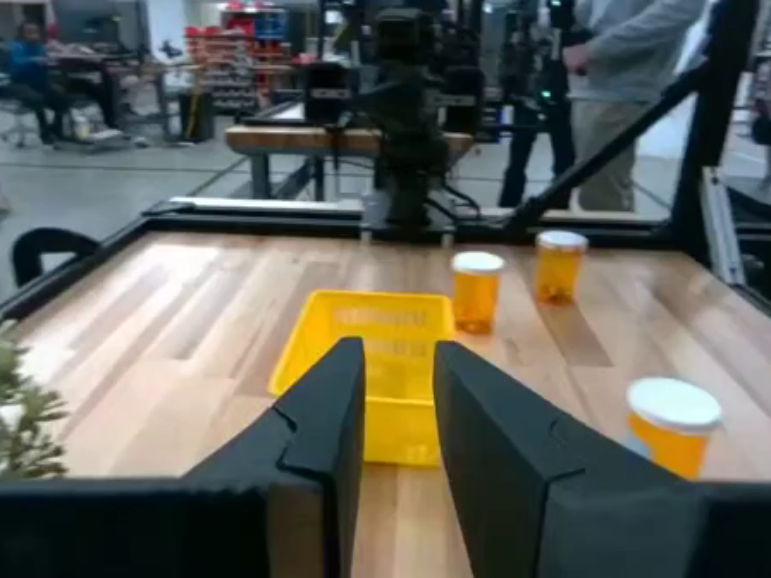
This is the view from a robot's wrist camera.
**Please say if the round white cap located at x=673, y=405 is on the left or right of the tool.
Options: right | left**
right

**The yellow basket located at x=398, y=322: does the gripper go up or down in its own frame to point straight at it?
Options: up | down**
down

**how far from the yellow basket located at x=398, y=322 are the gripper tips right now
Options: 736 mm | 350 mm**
350 mm

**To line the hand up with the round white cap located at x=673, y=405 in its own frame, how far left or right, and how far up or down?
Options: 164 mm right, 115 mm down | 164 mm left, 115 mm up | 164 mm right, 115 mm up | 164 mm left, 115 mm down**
164 mm right, 115 mm down

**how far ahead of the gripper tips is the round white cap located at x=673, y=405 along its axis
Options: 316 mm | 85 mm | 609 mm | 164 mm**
164 mm

